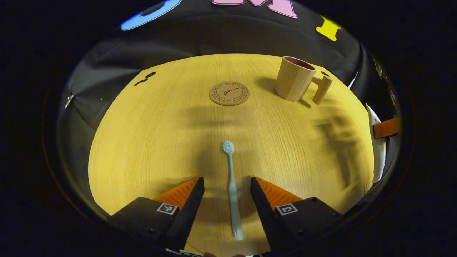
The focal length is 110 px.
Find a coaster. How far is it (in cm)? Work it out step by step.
Location: (229, 93)
Edges: (209, 93), (249, 93)
Size in the image = 249 - 209 = 40 px
True size ≈ 9.3 cm
Distance from the camera = focal length × true size / size in the image = 110 × 9.3 / 40 = 25.6 cm
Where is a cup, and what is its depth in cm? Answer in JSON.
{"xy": [295, 78], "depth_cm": 17.4}
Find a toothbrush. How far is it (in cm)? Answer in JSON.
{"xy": [232, 189], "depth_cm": 13.6}
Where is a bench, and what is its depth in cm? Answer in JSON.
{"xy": [150, 135], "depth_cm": 19.5}
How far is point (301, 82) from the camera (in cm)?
17.4
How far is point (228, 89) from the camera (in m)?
0.261
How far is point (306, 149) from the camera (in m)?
0.171
